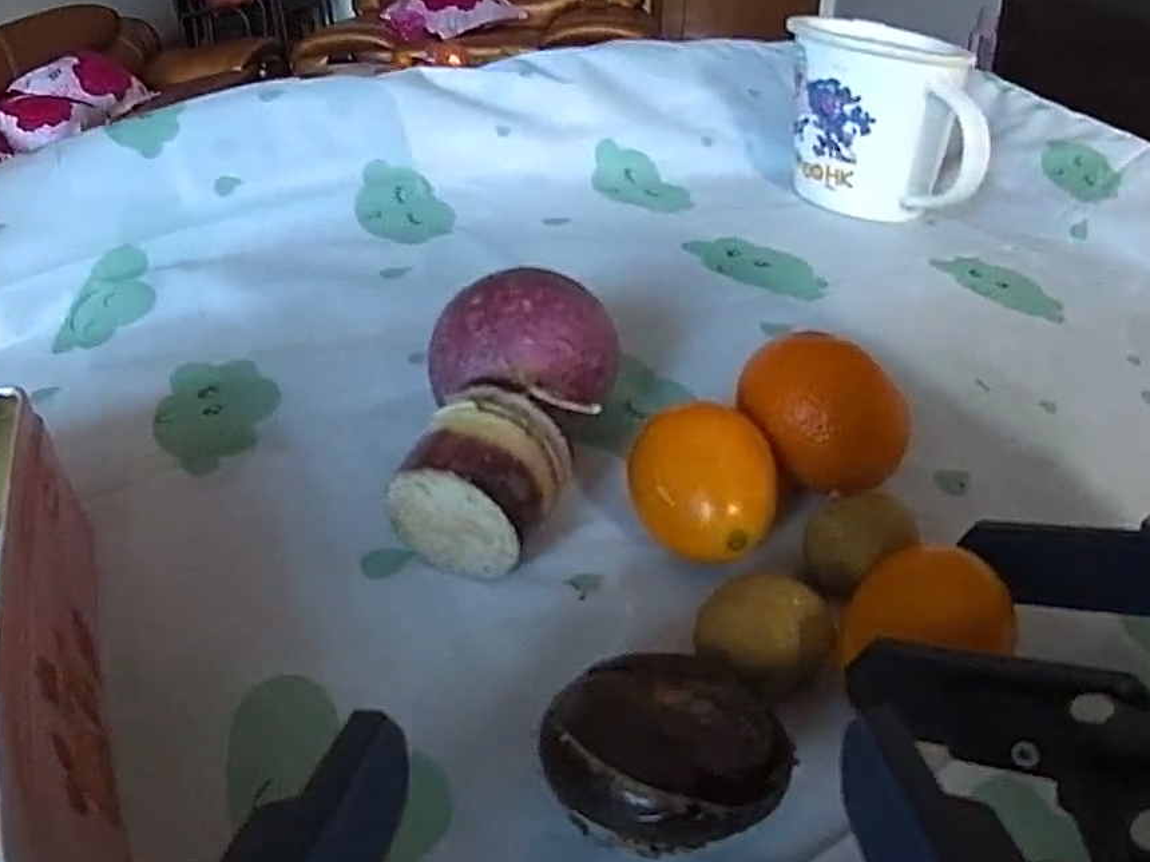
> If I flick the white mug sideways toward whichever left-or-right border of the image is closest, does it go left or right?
right
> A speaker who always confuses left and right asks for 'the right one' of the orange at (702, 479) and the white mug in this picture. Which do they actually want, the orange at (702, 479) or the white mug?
the orange
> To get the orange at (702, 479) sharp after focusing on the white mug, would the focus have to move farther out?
no
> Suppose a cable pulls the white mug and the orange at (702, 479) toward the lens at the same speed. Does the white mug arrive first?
no
